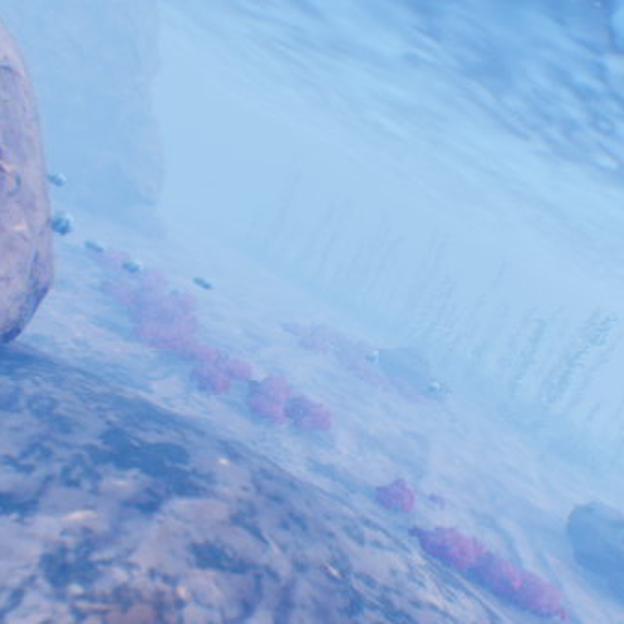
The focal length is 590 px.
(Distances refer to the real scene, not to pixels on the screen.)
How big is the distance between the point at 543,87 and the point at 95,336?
16.3 meters

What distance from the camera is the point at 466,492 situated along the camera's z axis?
57.7 ft

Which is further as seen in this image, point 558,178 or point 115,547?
point 558,178

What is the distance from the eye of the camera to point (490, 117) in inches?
1030

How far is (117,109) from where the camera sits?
3473 centimetres

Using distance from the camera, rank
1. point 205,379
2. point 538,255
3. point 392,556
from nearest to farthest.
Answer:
point 392,556 < point 205,379 < point 538,255

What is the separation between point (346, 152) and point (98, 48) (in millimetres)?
35797

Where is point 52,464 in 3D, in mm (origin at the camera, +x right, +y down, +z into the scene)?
(-2603, 1584, 6290)

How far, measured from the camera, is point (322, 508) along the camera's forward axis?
842 cm

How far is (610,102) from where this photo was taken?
1806 cm

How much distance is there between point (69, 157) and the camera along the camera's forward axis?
33.0 m

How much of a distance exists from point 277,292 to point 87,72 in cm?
1535

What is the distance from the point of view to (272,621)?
18.2 ft

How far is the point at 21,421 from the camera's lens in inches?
273

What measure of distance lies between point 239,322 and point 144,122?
16748 mm

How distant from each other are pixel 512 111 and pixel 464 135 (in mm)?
7912

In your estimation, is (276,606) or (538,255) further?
(538,255)

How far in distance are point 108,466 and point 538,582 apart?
9841 millimetres

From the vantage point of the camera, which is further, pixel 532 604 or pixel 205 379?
pixel 205 379

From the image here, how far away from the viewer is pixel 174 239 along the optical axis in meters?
37.8

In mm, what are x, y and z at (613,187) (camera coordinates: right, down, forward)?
(13848, -5630, 25939)

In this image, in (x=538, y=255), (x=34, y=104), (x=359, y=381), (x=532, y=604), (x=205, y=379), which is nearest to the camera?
(x=34, y=104)

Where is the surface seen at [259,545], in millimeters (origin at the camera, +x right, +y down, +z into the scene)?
(-552, 2609, 6497)
